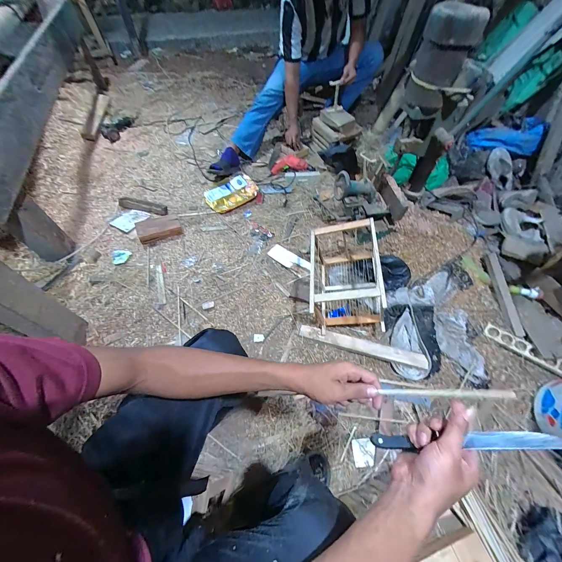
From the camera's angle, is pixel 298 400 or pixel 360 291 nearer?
pixel 360 291

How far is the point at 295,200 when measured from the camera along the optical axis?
4.560ft

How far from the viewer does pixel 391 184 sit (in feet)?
3.46

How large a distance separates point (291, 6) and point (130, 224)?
1.34 meters

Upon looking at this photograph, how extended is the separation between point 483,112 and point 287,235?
56.95 inches

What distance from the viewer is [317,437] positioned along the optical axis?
0.82 metres

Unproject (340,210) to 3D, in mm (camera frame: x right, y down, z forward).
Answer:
(305, -361, 1294)

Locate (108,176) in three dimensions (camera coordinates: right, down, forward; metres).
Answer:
(-0.933, -0.567, 1.372)

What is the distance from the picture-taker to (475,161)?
53.56 inches

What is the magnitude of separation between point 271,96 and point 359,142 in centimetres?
62.0

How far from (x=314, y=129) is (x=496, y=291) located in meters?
1.38

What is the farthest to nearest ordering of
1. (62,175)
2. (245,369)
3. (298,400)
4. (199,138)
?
(199,138) > (62,175) > (298,400) > (245,369)

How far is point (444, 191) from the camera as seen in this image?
4.090ft

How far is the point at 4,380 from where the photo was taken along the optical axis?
0.763ft

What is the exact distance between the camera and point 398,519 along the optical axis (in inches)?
11.05

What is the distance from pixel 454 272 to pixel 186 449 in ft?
3.62

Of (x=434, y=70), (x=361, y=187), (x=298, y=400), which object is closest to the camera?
(x=434, y=70)

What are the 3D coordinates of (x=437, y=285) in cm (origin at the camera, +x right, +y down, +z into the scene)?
(62.0, 1.9, 100.6)

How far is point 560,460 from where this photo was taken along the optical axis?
0.77 meters

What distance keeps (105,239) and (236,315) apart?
732mm

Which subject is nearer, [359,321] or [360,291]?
[360,291]

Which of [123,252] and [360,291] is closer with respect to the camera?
[360,291]

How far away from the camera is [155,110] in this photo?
1842mm
